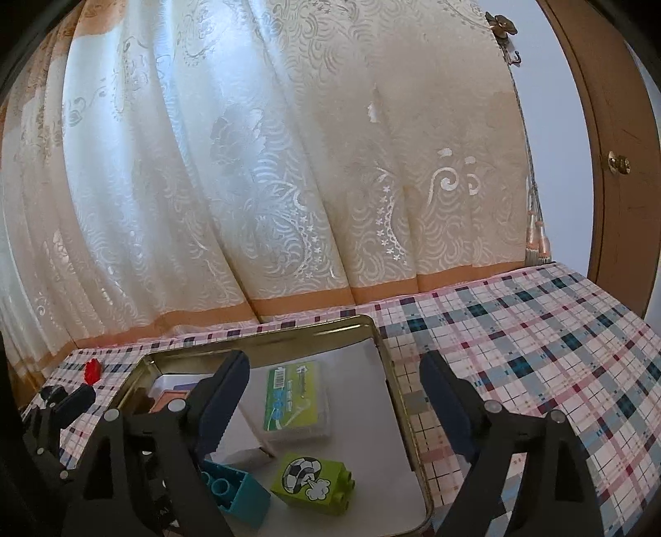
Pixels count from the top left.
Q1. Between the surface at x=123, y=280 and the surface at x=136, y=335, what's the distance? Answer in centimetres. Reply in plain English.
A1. Between the surface at x=123, y=280 and the surface at x=136, y=335, the distance is 11.8 centimeters.

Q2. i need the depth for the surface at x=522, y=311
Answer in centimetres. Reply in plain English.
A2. The surface at x=522, y=311 lies at roughly 25.6 centimeters from the camera.

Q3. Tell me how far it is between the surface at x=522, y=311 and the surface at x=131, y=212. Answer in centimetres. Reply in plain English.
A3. The surface at x=131, y=212 lies at a distance from the surface at x=522, y=311 of about 61.3 centimeters.

